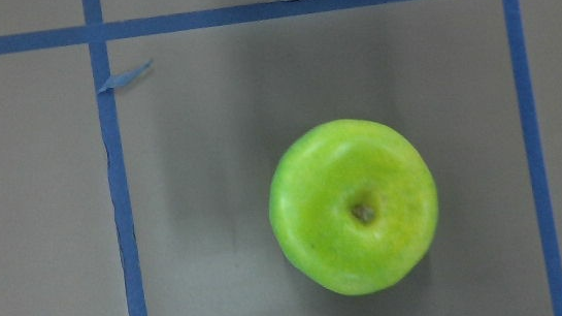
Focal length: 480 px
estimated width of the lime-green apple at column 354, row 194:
7.9 cm.
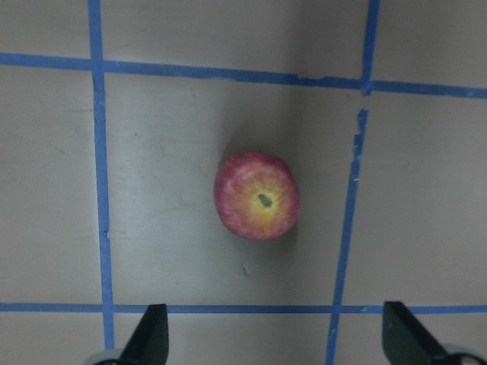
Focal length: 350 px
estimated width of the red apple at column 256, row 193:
6.9 cm.
